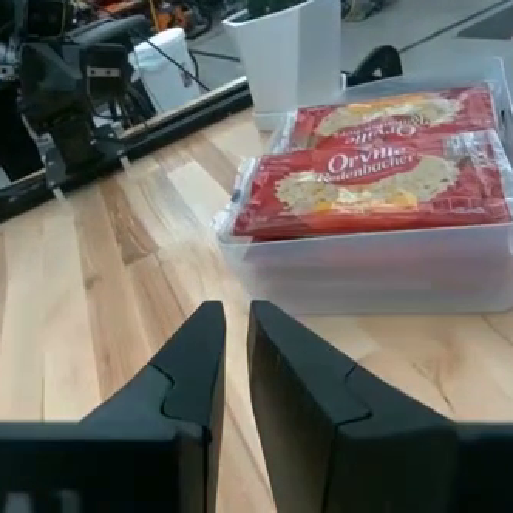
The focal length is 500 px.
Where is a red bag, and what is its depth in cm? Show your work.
Location: (422, 181)
Endpoints: (240, 196), (511, 175)
Span in pixels = √((511 - 240)² + (196 - 175)²) = 272 px
Actual span ≈ 16.2 cm
Depth = focal length × actual span / span in pixels = 500 × 16.2 / 272 = 29.8 cm
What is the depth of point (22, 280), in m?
0.553
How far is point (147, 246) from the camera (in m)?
0.513
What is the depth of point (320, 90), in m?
0.608
